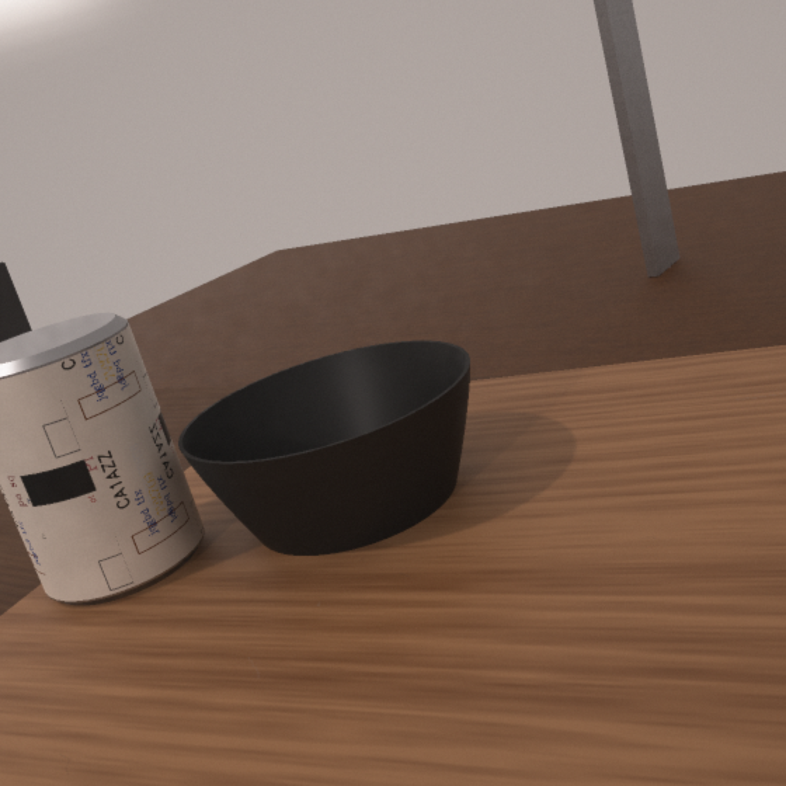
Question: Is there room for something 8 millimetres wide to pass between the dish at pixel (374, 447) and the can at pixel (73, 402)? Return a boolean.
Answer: False

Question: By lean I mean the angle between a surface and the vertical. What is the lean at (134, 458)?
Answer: About 0 degrees

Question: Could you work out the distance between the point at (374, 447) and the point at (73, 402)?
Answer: About 122 millimetres

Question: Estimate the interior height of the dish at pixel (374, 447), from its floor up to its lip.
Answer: About 46 millimetres

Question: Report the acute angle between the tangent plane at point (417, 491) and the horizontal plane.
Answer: About 68 degrees

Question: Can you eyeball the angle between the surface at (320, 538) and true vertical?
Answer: About 23 degrees

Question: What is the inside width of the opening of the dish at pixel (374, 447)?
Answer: About 128 millimetres

